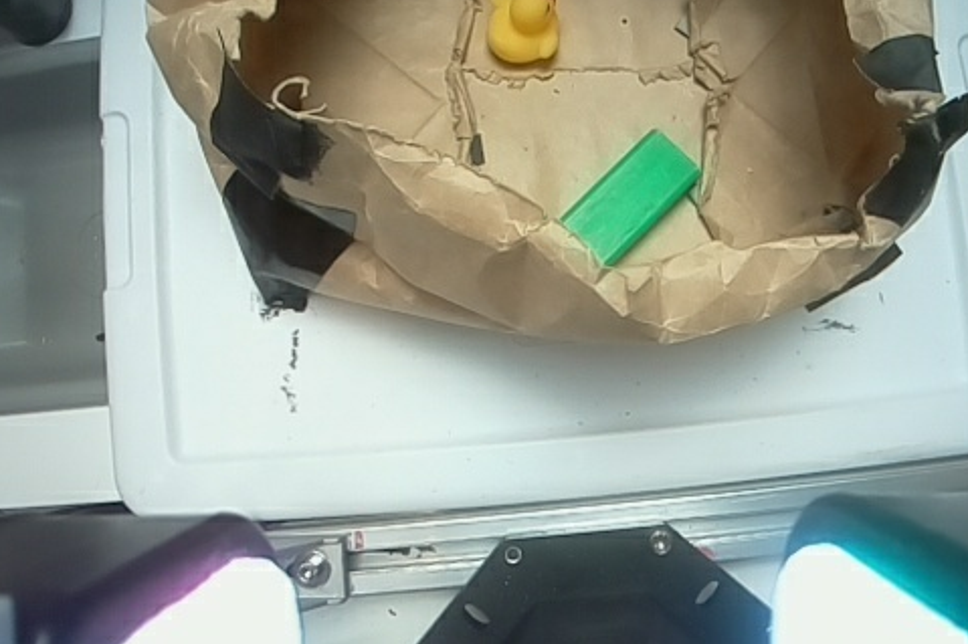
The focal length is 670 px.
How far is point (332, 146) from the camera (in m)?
0.174
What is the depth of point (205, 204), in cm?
30.2
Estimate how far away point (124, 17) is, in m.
0.314
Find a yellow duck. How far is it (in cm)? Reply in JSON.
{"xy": [524, 21], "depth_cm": 28.6}
